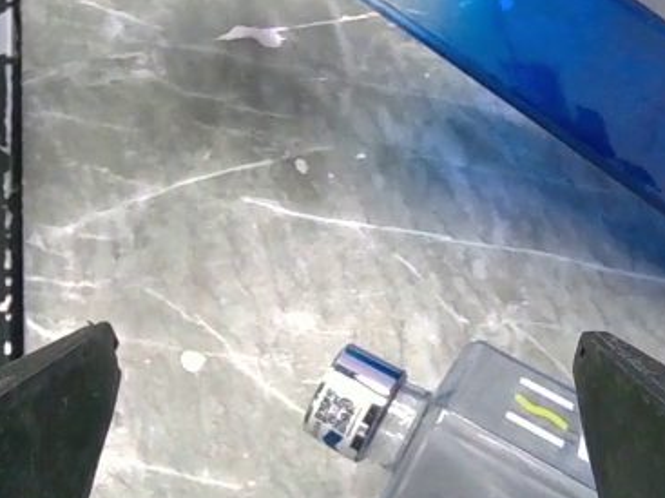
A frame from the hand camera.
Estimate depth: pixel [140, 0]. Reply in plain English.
The distance from the camera to pixel [140, 0] is 42.9 cm.

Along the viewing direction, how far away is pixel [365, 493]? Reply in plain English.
From the viewpoint of this photo, pixel [365, 493] is 31.9 cm away.

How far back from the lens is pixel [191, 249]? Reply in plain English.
The z-distance from the camera to pixel [191, 249] is 36.7 cm.

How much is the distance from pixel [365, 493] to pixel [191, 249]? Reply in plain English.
In the real scene, pixel [365, 493] and pixel [191, 249] are separated by 13.5 cm, point to point.

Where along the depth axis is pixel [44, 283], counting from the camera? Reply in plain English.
The z-distance from the camera to pixel [44, 283] is 36.3 cm.

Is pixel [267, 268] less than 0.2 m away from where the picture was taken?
No

